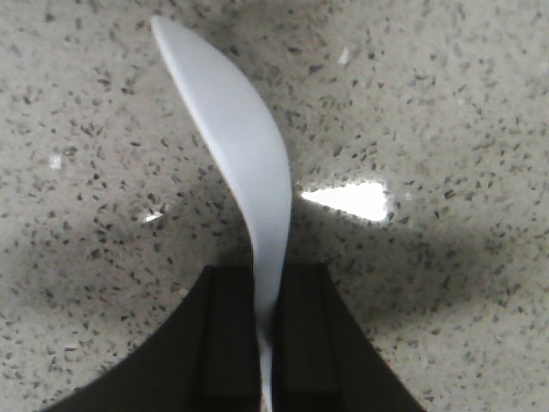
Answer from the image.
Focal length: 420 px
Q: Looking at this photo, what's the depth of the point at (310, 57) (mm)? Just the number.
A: 115
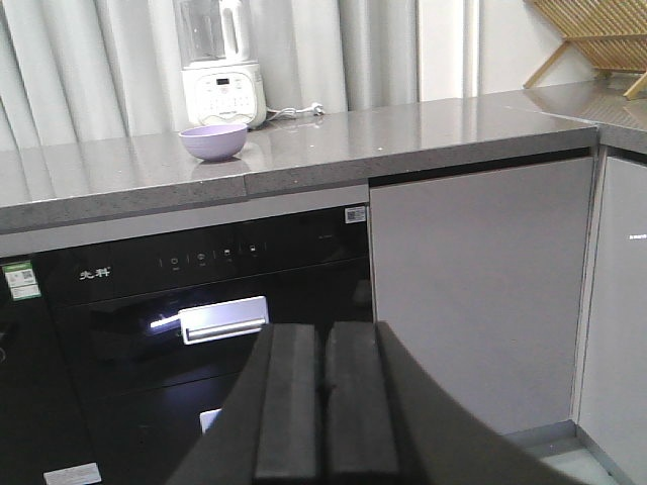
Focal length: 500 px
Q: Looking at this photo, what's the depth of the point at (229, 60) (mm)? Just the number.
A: 1286
